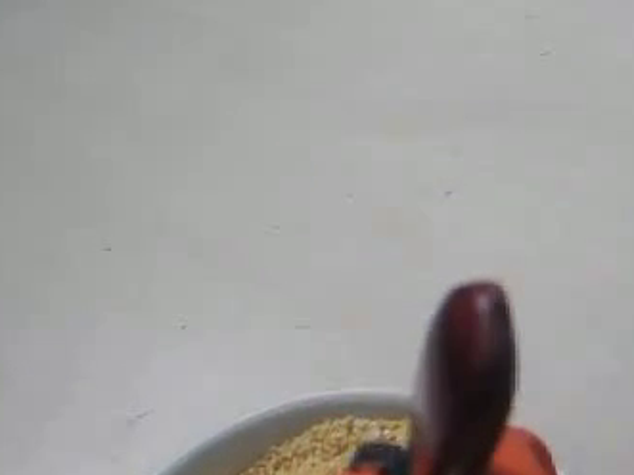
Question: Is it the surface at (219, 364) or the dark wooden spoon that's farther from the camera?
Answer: The surface at (219, 364).

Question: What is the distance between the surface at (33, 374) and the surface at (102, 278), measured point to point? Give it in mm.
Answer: Roughly 51 millimetres.

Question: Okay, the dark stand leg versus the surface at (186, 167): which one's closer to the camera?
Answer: No dark stand leg in view.

